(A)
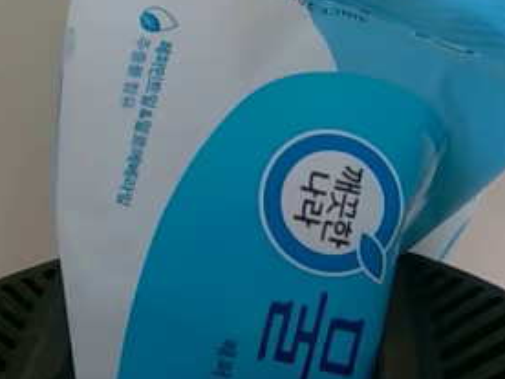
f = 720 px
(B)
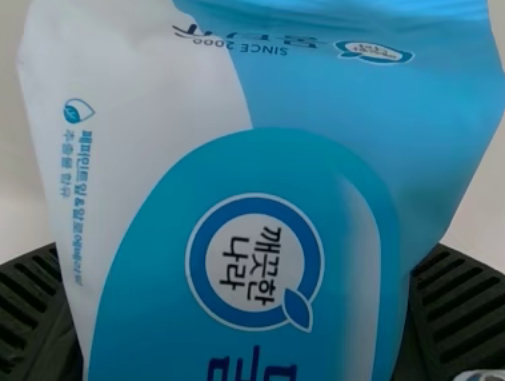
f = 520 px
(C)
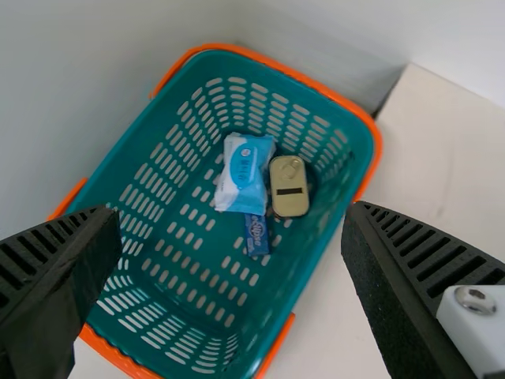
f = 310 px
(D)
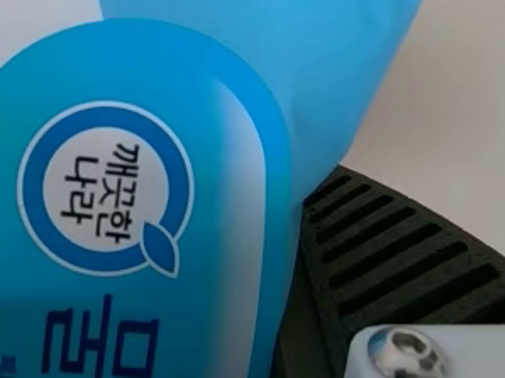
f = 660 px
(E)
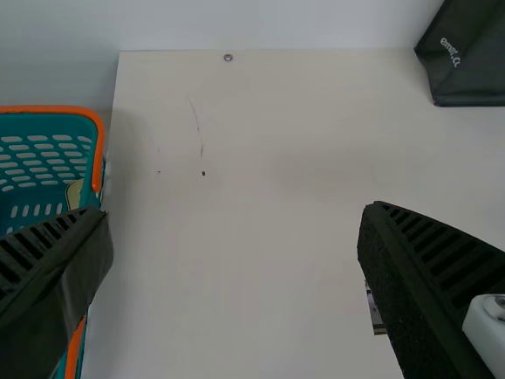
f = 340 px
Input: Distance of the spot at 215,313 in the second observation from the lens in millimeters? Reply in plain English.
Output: I'd say 79 mm.
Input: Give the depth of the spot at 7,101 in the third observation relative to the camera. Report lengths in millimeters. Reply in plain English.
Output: I'd say 308 mm.
